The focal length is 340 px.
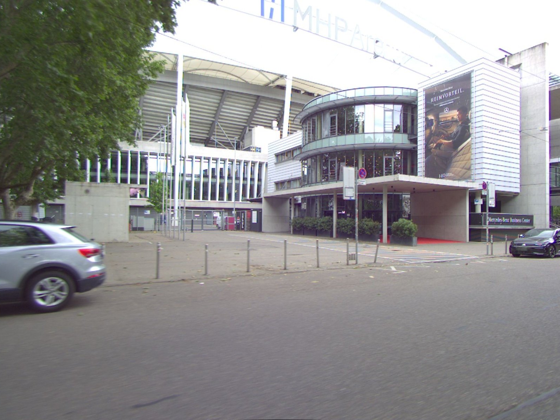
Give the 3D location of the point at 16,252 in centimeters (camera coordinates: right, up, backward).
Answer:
(-439, -68, -579)

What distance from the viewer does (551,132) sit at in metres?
42.9

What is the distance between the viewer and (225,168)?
64744 millimetres

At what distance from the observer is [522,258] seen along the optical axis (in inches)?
589

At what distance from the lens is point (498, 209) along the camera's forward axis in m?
34.5

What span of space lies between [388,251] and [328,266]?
6.44 metres

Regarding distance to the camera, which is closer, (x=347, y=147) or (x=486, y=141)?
(x=486, y=141)

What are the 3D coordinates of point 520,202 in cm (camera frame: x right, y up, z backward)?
(2274, 70, -3237)

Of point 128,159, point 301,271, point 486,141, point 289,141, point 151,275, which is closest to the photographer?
point 151,275

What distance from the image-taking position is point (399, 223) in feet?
77.7

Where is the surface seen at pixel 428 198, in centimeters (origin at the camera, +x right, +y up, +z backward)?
(1343, 97, -3107)

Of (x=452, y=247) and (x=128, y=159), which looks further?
(x=128, y=159)

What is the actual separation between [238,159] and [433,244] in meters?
49.1

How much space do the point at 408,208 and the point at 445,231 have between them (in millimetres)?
5683

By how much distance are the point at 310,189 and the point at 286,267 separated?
21.7 metres

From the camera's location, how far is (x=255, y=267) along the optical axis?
11830 mm

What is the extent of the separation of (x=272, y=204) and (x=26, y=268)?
3548cm

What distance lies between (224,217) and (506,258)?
112ft

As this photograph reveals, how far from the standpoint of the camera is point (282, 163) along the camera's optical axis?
56.0 metres

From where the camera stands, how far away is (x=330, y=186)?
97.7ft

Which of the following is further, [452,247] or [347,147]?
[347,147]

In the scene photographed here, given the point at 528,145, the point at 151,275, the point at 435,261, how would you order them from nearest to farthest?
the point at 151,275 < the point at 435,261 < the point at 528,145

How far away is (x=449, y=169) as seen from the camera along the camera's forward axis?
30.2 metres
